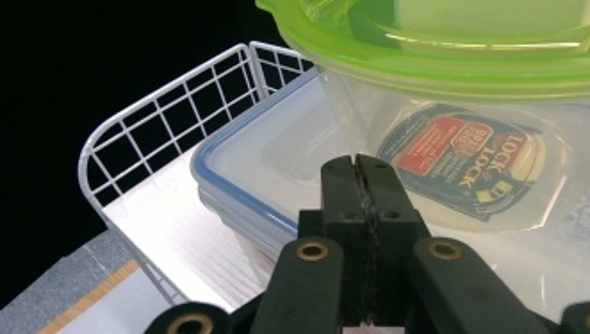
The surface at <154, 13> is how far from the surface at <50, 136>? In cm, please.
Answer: Best guess: 42.9 cm.
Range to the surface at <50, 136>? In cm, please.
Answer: Maybe 104.3 cm.
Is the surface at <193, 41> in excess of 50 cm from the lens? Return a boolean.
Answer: True
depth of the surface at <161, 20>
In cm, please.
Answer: Depth: 112.6 cm.
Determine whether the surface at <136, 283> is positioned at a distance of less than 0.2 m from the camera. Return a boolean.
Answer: False
